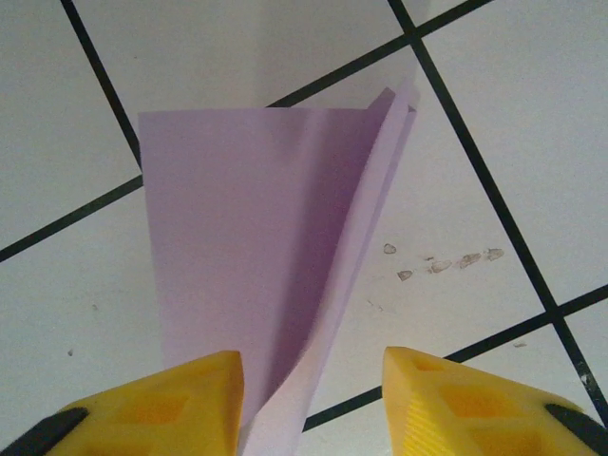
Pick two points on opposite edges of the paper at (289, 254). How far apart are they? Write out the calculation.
Actual span: about 10.2 cm
Opposite edges: (274, 109), (306, 410)
Span in the image = sqrt((306 - 274)^2 + (410 - 109)^2) = 303 px
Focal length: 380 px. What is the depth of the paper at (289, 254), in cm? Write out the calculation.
Distance = focal length * actual span / span in the image = 380 * 10.2 / 303 = 12.8 cm
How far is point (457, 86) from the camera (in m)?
0.120
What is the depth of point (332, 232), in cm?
12.4
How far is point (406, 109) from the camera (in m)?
0.121
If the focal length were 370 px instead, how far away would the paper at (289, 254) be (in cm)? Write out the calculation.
Distance = focal length * actual span / span in the image = 370 * 10.2 / 303 = 12.5 cm
